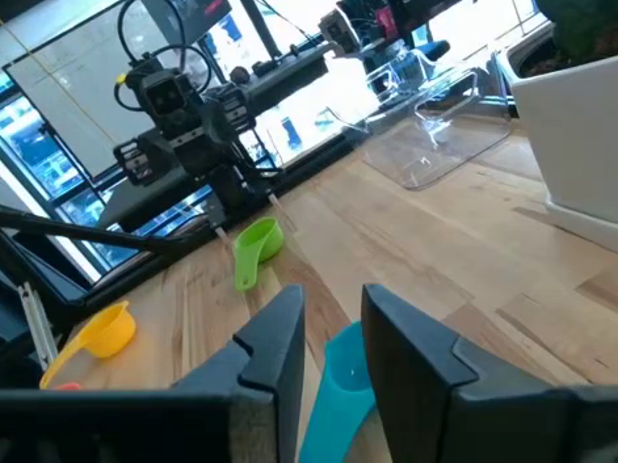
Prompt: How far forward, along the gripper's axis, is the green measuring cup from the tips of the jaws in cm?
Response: 39.7cm

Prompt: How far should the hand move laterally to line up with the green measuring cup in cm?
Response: 6.1cm left

